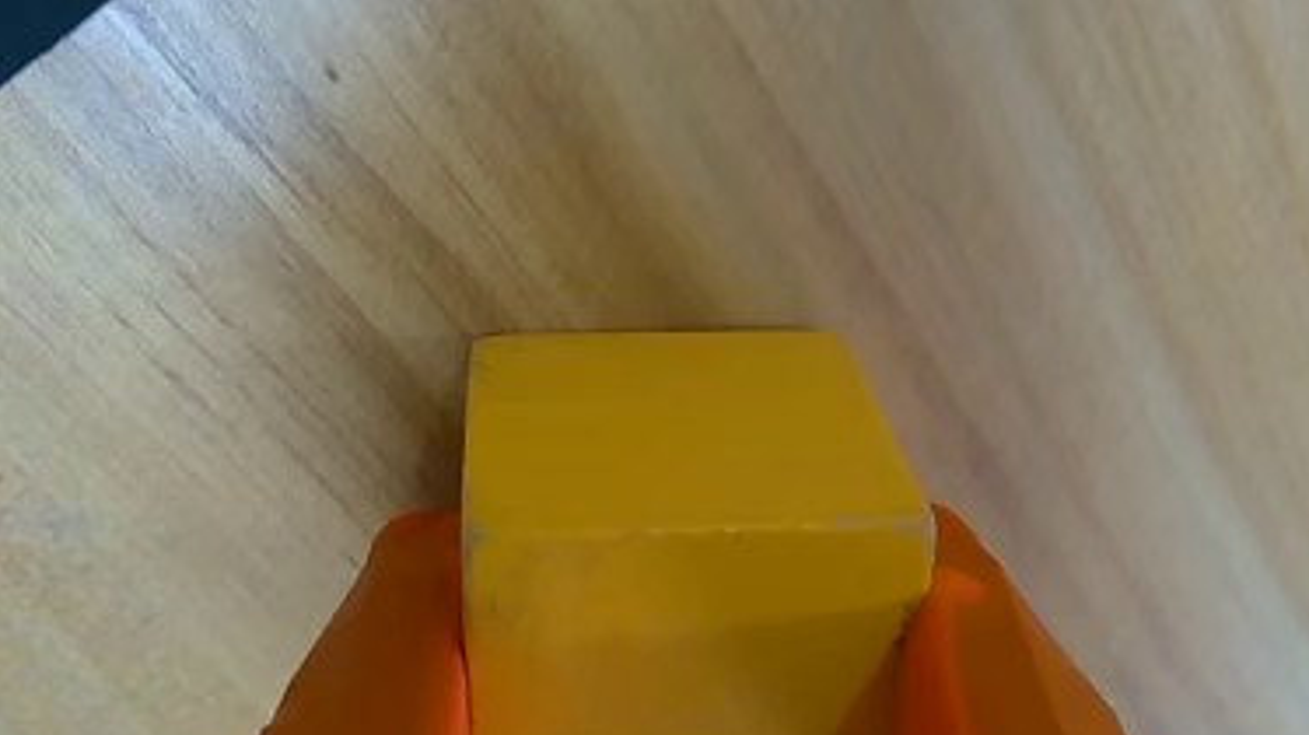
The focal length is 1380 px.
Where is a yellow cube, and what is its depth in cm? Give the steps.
Position in the image: (694, 505)
Endpoints: (467, 609), (911, 609)
Apparent span = 911 - 467 = 444 px
True span ≈ 3.7 cm
Distance from the camera = focal length × true span / apparent span = 1380 × 3.7 / 444 = 11.5 cm
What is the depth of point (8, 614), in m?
0.151
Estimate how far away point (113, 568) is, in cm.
15.0
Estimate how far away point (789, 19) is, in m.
0.129
